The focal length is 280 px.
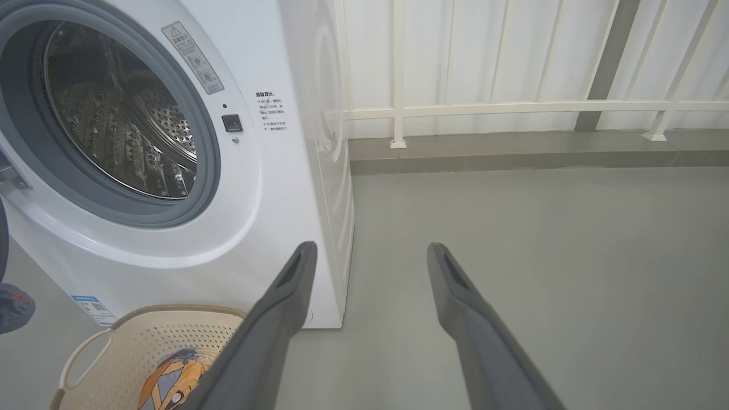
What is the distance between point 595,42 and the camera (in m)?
0.958

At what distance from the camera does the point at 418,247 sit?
0.760 m

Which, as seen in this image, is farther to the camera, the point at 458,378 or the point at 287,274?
the point at 458,378

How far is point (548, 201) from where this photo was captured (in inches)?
34.69

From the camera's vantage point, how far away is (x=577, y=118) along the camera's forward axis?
3.798 feet

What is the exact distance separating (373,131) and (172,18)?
945 mm

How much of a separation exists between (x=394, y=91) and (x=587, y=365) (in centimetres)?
92.6

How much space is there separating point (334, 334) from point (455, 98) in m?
0.960

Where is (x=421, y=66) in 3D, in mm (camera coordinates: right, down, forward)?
(223, -518, 1042)

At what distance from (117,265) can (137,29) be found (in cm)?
39.8

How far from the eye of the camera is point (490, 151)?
42.98 inches

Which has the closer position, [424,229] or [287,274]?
[287,274]

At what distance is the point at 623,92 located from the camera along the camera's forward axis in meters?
1.035

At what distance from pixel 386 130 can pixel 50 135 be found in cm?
99.0

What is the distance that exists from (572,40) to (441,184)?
69.0 centimetres

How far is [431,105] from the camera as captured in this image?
3.658ft

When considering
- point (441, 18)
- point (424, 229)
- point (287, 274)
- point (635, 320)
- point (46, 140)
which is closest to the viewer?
point (287, 274)

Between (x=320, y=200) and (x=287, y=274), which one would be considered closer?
(x=287, y=274)

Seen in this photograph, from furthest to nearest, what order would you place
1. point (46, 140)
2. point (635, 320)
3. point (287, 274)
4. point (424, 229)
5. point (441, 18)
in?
point (441, 18) > point (424, 229) > point (635, 320) > point (46, 140) > point (287, 274)

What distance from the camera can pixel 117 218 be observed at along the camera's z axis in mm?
450

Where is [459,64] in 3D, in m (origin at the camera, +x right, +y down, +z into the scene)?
(0.363, -0.521, 1.026)

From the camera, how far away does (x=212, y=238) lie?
1.512 ft

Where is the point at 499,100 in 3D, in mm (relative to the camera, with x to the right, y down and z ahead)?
(538, -410, 1082)
